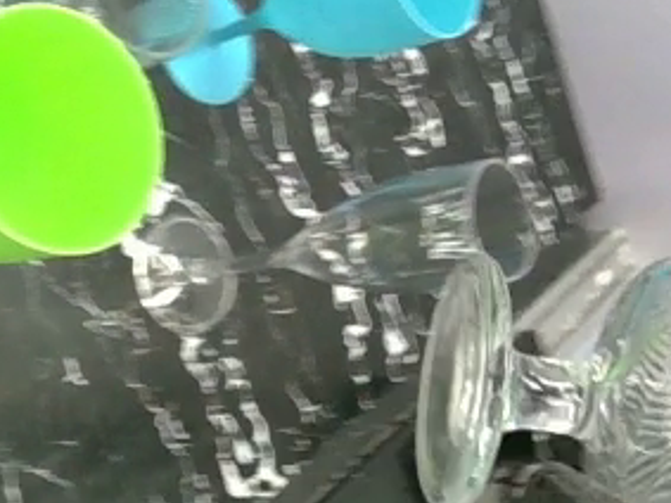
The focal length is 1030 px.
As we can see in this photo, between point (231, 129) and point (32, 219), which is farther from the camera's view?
point (231, 129)

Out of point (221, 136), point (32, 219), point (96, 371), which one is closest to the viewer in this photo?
point (32, 219)

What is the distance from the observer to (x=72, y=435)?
515 mm

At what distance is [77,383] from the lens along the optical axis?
1.709ft

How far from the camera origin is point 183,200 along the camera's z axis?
594mm

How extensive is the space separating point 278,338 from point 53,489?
186 millimetres

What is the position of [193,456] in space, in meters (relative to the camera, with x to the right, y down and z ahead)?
(-0.082, 0.117, 0.574)

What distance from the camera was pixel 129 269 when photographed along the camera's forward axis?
55.7 cm

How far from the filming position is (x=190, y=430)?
57.5 cm

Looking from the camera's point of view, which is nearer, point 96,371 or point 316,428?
point 96,371

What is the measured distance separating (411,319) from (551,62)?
1.058ft

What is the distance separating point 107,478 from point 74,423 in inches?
1.41

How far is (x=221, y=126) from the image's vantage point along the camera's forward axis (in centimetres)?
62.5

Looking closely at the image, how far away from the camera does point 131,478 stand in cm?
53.9

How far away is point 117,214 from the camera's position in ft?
1.18

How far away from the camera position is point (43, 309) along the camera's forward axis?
1.680 ft

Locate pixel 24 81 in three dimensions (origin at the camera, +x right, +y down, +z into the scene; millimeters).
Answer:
(-113, -61, 370)

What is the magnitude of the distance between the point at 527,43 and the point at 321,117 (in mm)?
293

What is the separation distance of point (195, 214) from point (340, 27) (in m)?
0.14

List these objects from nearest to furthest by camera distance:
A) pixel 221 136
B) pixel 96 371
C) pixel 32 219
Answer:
1. pixel 32 219
2. pixel 96 371
3. pixel 221 136

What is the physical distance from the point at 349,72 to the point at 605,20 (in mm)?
307

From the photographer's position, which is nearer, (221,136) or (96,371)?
(96,371)

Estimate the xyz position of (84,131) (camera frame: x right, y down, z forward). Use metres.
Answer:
(-0.093, -0.044, 0.377)
